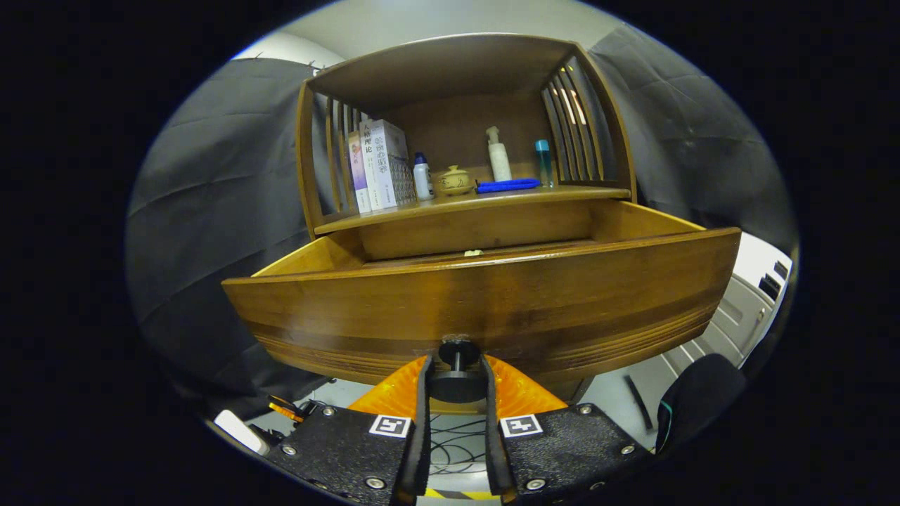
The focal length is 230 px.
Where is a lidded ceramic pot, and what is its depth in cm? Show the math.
Pixel: (455, 181)
Edges: (437, 180), (474, 180)
Span in the image = 474 - 437 = 37 px
Actual span ≈ 8.9 cm
Depth = focal length × actual span / span in the image = 230 × 8.9 / 37 = 55.3 cm
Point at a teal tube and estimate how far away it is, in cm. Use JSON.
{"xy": [543, 161], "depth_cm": 50.1}
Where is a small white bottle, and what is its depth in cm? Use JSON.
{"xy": [422, 177], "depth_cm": 51.9}
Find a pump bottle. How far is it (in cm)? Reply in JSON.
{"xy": [498, 156], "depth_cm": 51.3}
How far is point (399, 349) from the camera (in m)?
0.15
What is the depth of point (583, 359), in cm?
14.1
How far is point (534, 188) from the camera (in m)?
0.45
